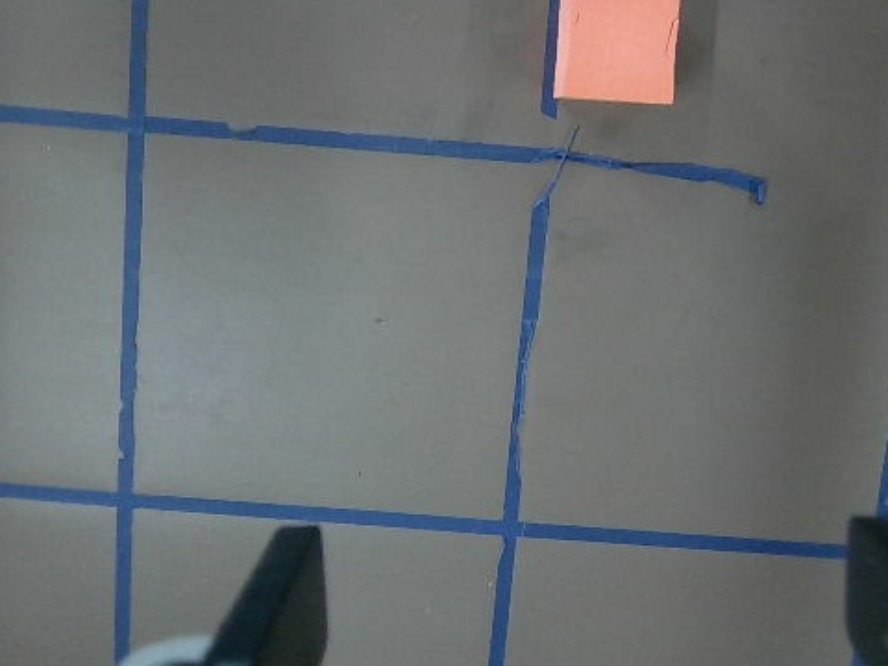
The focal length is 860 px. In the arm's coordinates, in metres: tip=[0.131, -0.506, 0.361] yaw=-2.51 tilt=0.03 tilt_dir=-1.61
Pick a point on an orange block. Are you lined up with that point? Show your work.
Orange block: at (616, 24)
Going straight down, the gripper lands at: (530, 281)
Offset right in the picture ≈ 0.045 m
Offset up in the picture ≈ 0.142 m
Picture right, in the arm's axes = (cos(yaw), sin(yaw)) = (cos(-2.51), sin(-2.51)) = (-0.807, -0.590)
Picture up, in the arm's axes = (-sin(yaw), cos(yaw)) = (0.590, -0.807)
Move = offset right × picture right + offset up × picture up = 0.045 × (-0.807, -0.590) + 0.142 × (0.590, -0.807) = (0.047, -0.141) m
Goal = tip + move = (0.131, -0.506) + (0.047, -0.141) = (0.178, -0.647) m
Length of the move = √(0.047² + (-0.141)²) = 0.149 m
Lined up (within 0.02 m)? 0.149 ≥ 0.02, so no
